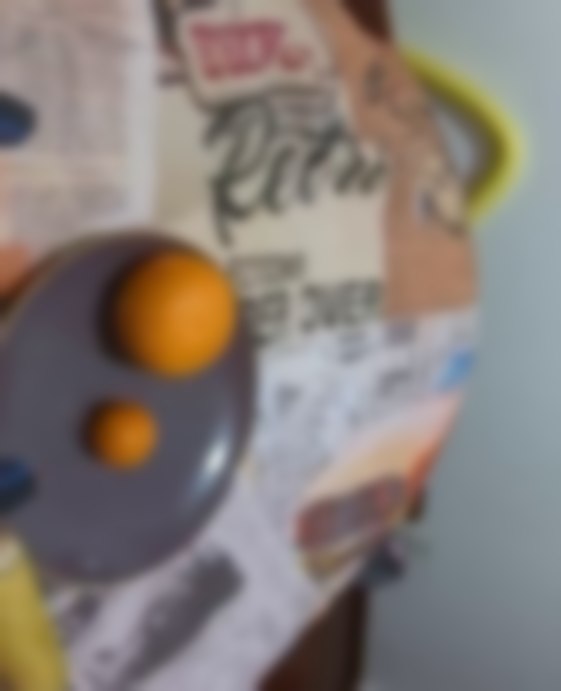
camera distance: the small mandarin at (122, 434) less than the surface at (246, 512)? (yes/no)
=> Yes.
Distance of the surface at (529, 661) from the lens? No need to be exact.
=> 170 centimetres.
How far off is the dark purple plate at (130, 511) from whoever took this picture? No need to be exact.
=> 31 centimetres.
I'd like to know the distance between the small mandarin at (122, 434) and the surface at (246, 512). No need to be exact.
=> 16 centimetres.
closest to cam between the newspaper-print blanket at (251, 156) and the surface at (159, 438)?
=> The surface at (159, 438).
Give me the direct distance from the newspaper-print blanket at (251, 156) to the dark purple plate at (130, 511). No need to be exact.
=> 25 centimetres.
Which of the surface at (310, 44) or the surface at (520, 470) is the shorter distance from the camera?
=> The surface at (310, 44).
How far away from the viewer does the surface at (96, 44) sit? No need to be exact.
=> 24 centimetres.
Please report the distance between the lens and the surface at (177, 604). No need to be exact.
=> 36 centimetres.
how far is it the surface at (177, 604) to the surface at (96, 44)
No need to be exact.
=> 35 centimetres.
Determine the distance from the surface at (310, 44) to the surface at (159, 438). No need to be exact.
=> 40 centimetres.
